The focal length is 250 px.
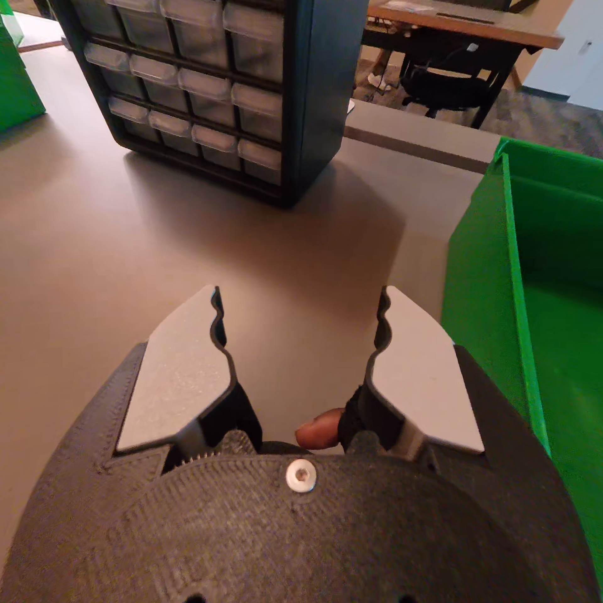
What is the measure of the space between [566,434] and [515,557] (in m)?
0.214

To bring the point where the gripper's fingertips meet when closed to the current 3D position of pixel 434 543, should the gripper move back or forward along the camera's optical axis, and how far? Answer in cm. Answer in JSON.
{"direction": "back", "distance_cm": 10.3}

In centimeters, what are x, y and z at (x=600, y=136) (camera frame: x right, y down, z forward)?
(301.9, -166.5, 255.3)

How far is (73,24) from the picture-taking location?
249 mm

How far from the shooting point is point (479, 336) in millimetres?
137

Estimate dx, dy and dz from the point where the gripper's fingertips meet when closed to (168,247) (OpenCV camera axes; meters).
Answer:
(-0.132, -0.045, 0.107)

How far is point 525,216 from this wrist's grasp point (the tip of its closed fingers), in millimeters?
256

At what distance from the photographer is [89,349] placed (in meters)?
0.186

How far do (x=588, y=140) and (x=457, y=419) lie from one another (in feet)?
13.051

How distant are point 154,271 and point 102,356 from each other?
0.083 meters

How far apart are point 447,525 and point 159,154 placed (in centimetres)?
40.6

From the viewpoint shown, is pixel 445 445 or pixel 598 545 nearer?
pixel 445 445

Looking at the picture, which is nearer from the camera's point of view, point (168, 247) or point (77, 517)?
point (77, 517)

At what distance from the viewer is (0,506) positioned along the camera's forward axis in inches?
5.25

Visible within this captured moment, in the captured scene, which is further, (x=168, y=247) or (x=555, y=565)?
(x=168, y=247)

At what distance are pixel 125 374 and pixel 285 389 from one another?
12.1cm

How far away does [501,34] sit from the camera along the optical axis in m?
1.059

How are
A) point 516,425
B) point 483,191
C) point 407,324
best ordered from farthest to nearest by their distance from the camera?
point 483,191 → point 407,324 → point 516,425

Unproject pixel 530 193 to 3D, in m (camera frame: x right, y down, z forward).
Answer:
(0.214, -0.101, 0.236)

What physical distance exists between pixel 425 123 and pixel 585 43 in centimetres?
438.7

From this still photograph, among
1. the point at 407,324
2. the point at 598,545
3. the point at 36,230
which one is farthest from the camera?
the point at 36,230

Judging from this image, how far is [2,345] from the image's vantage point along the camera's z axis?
7.17 inches

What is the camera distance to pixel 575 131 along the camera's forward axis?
2585 mm

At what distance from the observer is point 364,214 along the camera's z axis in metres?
0.310

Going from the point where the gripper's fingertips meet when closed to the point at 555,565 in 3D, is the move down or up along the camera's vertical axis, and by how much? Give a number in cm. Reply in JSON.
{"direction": "down", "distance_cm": 5.3}

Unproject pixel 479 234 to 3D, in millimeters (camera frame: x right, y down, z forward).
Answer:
(134, -50, 190)

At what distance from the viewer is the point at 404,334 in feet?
0.302
